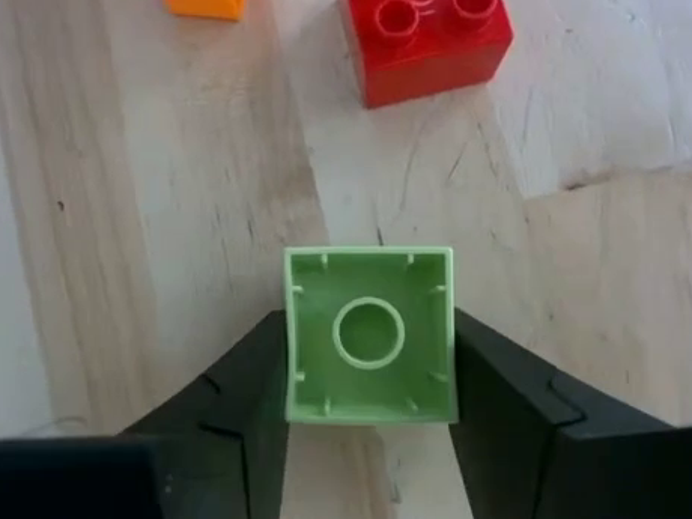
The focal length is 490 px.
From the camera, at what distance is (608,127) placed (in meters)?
0.113

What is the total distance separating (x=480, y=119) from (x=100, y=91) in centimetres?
9.3

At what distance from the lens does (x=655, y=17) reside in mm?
116

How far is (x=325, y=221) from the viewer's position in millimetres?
113

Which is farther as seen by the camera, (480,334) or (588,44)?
(588,44)

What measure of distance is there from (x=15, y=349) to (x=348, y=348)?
81 millimetres

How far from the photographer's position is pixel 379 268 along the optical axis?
0.308 ft

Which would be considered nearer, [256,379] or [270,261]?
[256,379]

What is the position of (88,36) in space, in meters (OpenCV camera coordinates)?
(-0.066, -0.057, 0.122)

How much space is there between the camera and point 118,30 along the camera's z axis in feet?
0.398

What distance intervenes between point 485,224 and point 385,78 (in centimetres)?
3.9

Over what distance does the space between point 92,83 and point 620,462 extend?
0.132 meters

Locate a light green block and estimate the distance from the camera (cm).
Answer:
(370, 336), 9.3 cm

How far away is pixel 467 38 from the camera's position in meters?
0.103

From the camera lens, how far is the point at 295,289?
0.092 m

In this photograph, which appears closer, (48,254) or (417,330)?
(417,330)

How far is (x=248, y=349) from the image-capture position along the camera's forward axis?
0.084 m

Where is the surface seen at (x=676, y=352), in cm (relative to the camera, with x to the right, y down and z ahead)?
(7.0, 2.0, 10.7)
